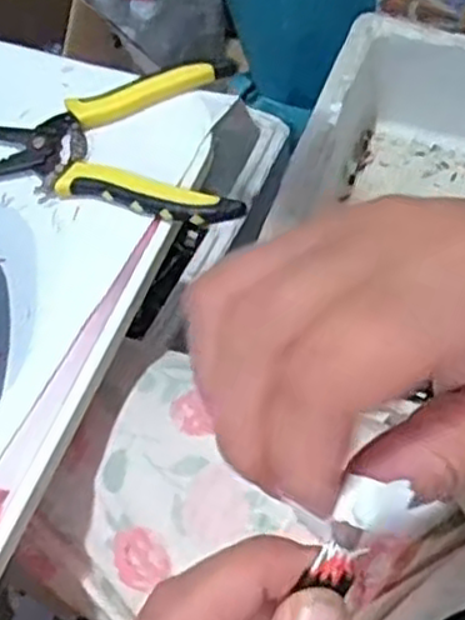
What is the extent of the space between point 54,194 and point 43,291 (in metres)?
0.060

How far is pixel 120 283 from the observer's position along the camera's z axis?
0.428 meters

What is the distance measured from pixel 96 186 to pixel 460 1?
508 millimetres

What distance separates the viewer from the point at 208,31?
1.114m

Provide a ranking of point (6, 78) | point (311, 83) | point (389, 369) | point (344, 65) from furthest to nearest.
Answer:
point (311, 83) → point (344, 65) → point (6, 78) → point (389, 369)

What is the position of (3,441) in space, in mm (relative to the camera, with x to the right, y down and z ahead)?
(-105, 60, 375)

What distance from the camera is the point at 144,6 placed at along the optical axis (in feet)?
3.156

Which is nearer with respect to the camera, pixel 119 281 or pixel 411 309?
pixel 411 309

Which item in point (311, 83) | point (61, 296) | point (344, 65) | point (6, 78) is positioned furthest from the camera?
point (311, 83)

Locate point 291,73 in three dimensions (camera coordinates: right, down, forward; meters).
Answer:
(0.068, -0.272, 0.928)

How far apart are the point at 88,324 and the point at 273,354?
249mm

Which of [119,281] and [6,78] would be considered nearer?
[119,281]

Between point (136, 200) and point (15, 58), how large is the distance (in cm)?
15.5

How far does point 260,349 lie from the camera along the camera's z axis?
0.182 metres

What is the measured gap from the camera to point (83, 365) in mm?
407

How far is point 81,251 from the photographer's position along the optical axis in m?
0.432

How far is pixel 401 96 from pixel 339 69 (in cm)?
11.5

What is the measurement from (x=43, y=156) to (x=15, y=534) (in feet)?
0.680

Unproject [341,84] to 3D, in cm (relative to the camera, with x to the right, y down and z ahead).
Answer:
(10.6, -21.8, 78.4)

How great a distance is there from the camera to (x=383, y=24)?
32.41 inches

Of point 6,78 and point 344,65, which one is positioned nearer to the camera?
point 6,78

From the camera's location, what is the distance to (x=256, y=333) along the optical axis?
0.601ft

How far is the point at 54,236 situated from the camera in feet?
1.430
